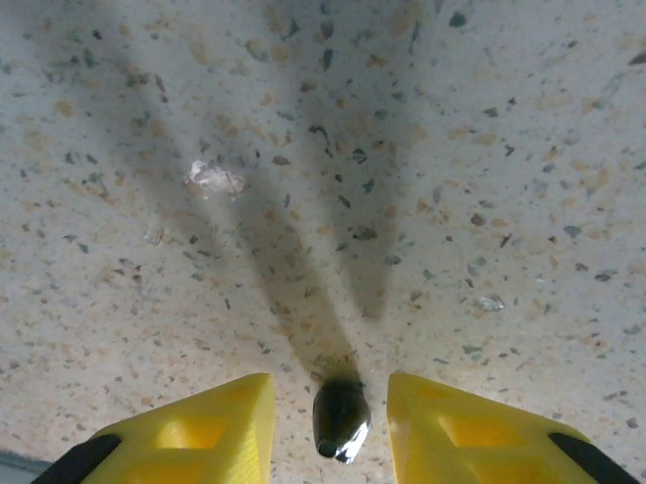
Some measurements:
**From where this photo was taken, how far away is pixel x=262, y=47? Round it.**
About 0.06 meters.

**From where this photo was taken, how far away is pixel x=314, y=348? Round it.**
About 0.09 meters.

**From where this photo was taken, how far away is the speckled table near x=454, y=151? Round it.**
About 0.07 meters.

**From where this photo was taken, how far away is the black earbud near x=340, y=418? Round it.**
About 0.09 meters.

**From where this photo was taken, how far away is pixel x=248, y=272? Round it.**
About 0.08 meters.

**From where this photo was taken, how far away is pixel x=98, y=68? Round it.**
About 0.07 meters.

